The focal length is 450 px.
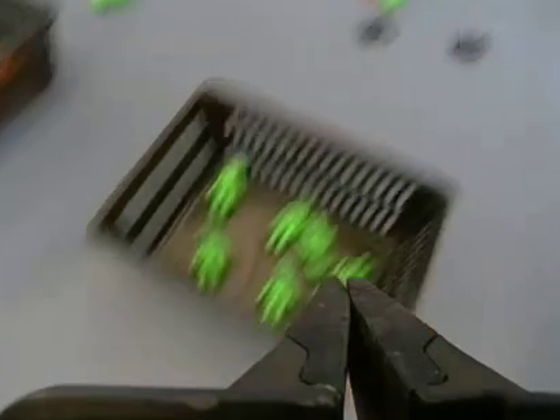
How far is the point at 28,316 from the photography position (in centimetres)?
24.5

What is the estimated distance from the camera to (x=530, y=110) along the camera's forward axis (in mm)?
348

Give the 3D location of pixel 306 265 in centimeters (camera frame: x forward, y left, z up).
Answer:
(26.3, -1.6, -3.3)

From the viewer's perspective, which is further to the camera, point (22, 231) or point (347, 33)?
point (347, 33)

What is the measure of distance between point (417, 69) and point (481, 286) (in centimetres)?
18.4

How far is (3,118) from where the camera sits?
30.2 cm

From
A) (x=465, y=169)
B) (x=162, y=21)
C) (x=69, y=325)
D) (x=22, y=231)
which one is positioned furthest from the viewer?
(x=162, y=21)

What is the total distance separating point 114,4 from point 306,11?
159 mm

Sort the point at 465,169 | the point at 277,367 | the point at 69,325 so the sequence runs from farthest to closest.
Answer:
the point at 465,169 → the point at 69,325 → the point at 277,367

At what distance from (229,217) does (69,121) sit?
0.445ft

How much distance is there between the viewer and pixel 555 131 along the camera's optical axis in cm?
34.0

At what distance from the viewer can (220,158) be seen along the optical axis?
29.2 cm

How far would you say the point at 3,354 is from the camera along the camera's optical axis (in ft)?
0.77

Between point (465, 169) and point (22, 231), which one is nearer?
point (22, 231)

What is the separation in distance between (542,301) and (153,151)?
250 mm

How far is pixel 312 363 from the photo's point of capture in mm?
64

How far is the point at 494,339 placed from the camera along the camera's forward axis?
10.14 inches

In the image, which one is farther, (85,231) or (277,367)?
(85,231)

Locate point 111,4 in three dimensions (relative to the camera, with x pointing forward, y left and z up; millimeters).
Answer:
(368, 137, 167)

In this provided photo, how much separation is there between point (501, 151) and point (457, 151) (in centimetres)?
3.4

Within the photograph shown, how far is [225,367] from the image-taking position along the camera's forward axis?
240mm

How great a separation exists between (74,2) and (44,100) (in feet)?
0.34

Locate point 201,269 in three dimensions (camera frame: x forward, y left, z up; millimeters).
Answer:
(258, 46, -35)
